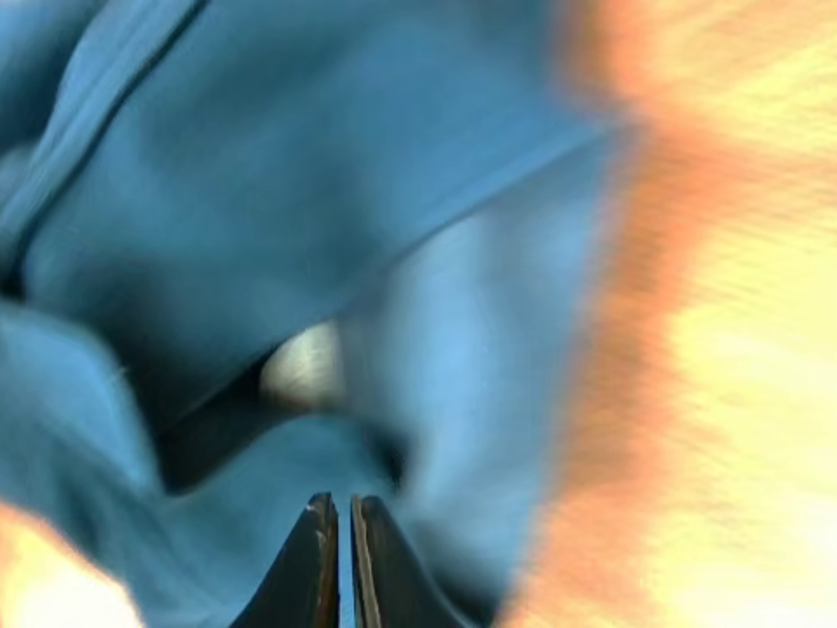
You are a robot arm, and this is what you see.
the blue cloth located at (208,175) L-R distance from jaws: left 5.0 cm
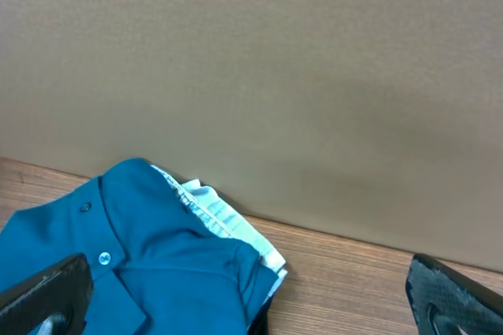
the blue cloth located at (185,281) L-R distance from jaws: left 6.4 cm
